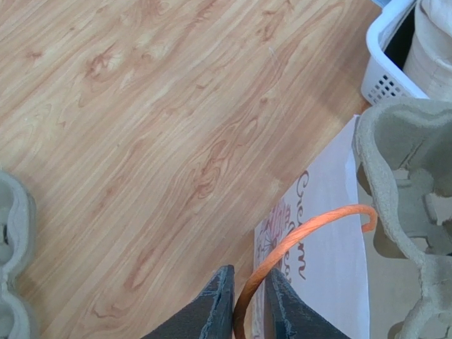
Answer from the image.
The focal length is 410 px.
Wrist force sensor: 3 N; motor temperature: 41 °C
Q: How far is it, along the gripper's heading, from the fingertips to the basket at pixel [385, 77]? Use a full sentence.
A: The approach depth from the fingertips to the basket at pixel [385, 77] is about 37.2 centimetres.
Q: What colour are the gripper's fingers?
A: The gripper's fingers are dark, close to black.
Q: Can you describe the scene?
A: A dark gripper at the bottom edge holds a curved orange strip above a wood-grain surface. Grey molded trays sit at the left and right edges, with a white panel bearing a swirling pattern near the right one. Part of a white basket with small holes shows in the top right corner.
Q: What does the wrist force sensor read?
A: The wrist force sensor reads 3 N.
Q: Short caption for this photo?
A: Gripper holding a curved orange strip
